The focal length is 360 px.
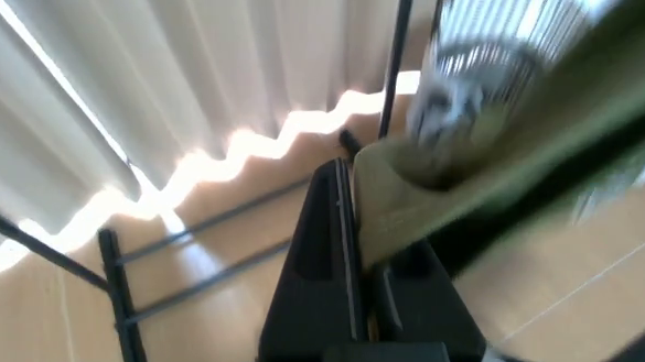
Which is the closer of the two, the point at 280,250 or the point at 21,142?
the point at 21,142

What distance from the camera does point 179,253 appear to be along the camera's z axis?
37.93 inches

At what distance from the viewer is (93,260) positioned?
95.1 cm

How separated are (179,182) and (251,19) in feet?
1.640

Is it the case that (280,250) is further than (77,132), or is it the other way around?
(280,250)

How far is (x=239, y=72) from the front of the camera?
33.19 inches

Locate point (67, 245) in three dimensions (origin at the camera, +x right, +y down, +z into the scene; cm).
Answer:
(-68.4, 17.5, 94.8)

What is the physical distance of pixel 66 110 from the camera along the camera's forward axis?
0.707 meters

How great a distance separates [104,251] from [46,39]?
0.557 meters

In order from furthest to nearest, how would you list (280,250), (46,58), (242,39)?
(280,250) > (242,39) > (46,58)

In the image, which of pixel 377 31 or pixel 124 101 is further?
pixel 377 31

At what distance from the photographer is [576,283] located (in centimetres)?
88.0

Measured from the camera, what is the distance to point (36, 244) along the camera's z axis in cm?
62.4

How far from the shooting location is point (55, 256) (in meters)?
0.671

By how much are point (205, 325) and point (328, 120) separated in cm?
67.4

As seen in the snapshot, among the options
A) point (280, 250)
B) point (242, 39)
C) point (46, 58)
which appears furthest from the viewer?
point (280, 250)

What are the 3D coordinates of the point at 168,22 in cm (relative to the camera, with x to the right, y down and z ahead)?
(-29.4, -30.2, 68.1)

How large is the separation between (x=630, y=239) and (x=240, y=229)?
104.4 cm

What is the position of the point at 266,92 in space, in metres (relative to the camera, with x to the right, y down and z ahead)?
(-0.146, -0.228, 0.928)

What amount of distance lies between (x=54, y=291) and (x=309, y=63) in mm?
890

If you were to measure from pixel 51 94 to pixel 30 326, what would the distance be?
612mm

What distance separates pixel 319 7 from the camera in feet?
2.661

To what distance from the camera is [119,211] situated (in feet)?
3.243
